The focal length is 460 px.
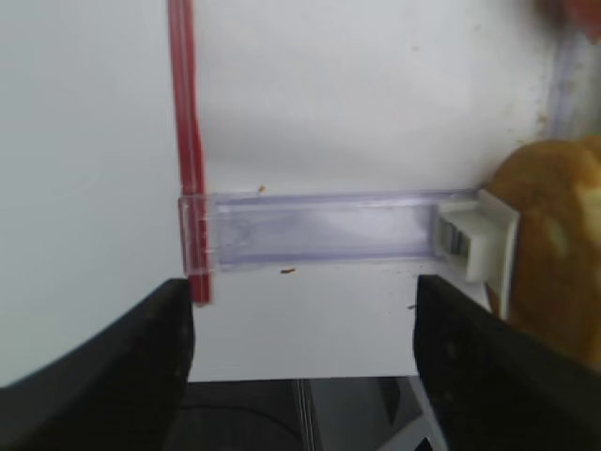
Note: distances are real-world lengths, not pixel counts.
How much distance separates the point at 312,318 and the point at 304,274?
0.084 feet

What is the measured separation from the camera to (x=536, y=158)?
167 millimetres

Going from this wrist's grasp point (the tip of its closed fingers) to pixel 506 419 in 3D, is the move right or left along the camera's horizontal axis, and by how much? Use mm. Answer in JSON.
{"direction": "right", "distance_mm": 31}

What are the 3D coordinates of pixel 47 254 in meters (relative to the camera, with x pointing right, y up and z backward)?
(-0.124, -0.025, -0.226)

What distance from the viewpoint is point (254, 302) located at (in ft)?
0.777

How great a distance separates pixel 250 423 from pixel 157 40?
1034mm

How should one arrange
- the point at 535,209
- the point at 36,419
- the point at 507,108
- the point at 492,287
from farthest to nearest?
the point at 507,108, the point at 492,287, the point at 535,209, the point at 36,419

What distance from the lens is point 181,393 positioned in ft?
0.363

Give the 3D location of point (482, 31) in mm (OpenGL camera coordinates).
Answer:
(78, 74, -199)

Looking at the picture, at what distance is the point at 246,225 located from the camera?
0.224m

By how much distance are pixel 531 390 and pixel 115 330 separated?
73 mm

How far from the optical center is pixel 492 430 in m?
0.078

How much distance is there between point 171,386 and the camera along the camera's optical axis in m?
0.103

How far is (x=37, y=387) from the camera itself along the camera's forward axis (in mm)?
70

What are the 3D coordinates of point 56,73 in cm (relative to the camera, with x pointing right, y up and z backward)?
(-10.6, 5.6, -20.1)

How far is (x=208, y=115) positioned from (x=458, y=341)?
0.500 ft

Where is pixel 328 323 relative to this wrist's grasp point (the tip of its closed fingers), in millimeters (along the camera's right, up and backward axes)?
(13, -35, -120)

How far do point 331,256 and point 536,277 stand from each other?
9.4cm

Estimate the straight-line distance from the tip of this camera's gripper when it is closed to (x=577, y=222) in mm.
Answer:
93

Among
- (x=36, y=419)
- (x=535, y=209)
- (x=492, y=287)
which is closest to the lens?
(x=36, y=419)

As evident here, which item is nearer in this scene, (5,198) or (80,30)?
(80,30)

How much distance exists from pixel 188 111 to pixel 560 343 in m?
0.171

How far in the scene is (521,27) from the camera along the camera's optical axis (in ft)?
0.654

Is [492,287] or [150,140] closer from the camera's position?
[492,287]

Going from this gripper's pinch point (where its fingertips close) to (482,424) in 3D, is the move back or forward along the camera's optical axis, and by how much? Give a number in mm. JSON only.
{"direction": "back", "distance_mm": 39}

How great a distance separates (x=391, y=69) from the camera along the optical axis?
20.3cm
